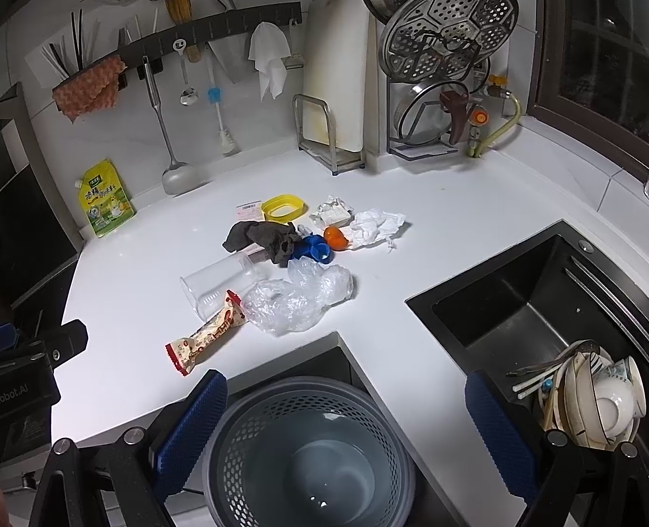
Find the black sink. Give the pixel, then the depth in inches. -> (561, 316), 19 inches
i need the depth for the dark rag
Answer in inches. Roughly is fine. -> 17 inches.
Where in the image do you see a snack wrapper, and how far from the camera (in inches)? -> (207, 332), 13 inches
What is the depth value of pixel (268, 85)? Answer in inches. Roughly is fine. -> 23 inches.
Compare the depth of pixel (433, 180) and pixel (317, 257); which is closer to the camera? -> Pixel (317, 257).
Give a pixel on a grey perforated trash bin, and its distance along the optical axis in inches. -> (310, 470), 19 inches
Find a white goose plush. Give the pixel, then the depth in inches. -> No white goose plush in view.
